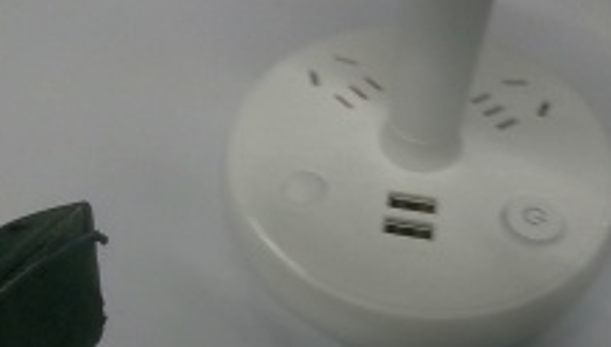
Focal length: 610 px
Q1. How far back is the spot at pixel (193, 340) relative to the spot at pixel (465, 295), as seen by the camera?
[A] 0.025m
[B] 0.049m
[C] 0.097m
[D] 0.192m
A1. A

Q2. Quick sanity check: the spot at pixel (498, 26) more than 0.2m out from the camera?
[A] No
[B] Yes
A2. B

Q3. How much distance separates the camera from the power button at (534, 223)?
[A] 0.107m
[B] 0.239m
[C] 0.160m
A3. C

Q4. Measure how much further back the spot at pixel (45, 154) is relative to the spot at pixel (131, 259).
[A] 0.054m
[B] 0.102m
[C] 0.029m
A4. C

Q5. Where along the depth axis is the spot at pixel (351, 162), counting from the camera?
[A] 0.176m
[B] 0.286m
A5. A

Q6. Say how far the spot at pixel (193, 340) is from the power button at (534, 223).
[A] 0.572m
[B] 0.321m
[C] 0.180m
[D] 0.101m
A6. D

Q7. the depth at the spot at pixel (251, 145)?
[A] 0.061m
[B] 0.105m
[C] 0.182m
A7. C

